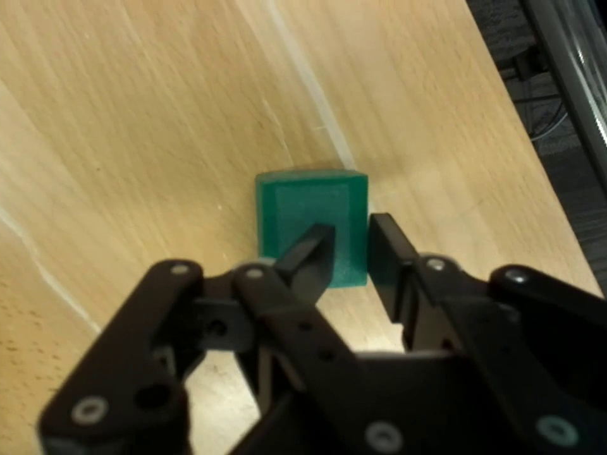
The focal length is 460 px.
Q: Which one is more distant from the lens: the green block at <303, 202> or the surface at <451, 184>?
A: the surface at <451, 184>
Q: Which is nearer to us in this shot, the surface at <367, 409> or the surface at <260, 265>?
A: the surface at <367, 409>
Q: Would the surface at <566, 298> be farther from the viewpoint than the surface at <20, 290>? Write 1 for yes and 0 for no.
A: 0
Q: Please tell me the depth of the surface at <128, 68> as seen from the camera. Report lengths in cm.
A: 16.8 cm
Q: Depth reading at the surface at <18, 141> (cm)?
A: 16.7 cm
